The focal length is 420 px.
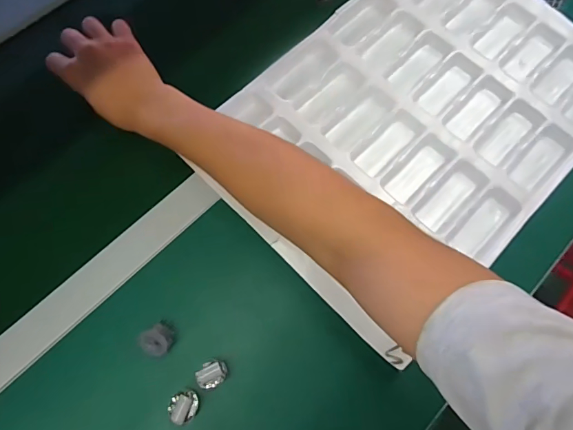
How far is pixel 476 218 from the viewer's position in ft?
1.553

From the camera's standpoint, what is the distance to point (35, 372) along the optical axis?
0.383 meters

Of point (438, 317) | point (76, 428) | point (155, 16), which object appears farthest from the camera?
point (155, 16)

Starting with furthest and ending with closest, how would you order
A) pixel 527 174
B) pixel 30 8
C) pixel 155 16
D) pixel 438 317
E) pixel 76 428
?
pixel 155 16 > pixel 30 8 > pixel 527 174 > pixel 76 428 > pixel 438 317

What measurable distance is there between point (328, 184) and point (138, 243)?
22.7 centimetres

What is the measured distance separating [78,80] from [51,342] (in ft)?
0.842

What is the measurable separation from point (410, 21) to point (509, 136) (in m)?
0.184

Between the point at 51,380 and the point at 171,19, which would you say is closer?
the point at 51,380

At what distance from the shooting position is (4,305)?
46.2 centimetres

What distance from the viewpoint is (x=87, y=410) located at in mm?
380

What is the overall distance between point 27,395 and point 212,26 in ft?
2.739

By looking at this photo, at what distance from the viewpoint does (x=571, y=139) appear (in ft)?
1.607

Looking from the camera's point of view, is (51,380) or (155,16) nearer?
(51,380)

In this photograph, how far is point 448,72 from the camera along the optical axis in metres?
0.518

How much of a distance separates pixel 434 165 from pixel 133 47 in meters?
0.341

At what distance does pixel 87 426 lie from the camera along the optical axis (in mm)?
374

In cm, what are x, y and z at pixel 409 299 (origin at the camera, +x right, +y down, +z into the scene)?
(7.6, 5.3, 26.8)

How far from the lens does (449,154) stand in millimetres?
477

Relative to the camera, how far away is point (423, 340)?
0.247 m

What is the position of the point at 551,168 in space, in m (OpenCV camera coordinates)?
(0.291, -0.051, 0.481)

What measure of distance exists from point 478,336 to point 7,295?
47.7 centimetres

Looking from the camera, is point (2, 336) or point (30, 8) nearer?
point (2, 336)

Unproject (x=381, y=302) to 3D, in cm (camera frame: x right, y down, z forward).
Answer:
(6.2, 5.8, 28.2)
